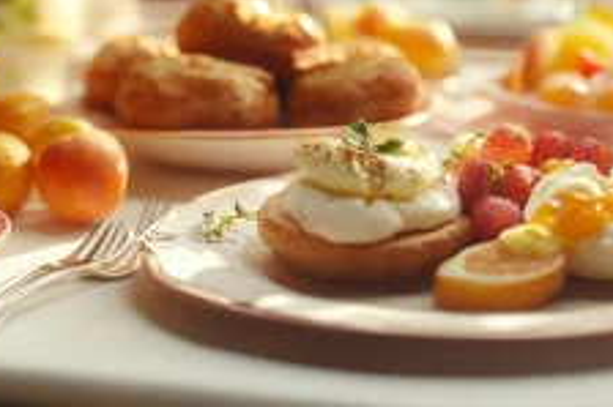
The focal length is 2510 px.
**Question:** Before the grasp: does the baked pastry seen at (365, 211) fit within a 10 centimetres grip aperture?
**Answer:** Yes

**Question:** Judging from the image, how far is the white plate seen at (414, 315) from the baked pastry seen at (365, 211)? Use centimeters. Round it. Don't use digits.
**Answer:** Six centimetres

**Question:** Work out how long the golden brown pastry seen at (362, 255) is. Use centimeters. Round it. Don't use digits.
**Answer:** Eight centimetres

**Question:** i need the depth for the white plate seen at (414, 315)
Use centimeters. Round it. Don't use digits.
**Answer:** Ninety-six centimetres

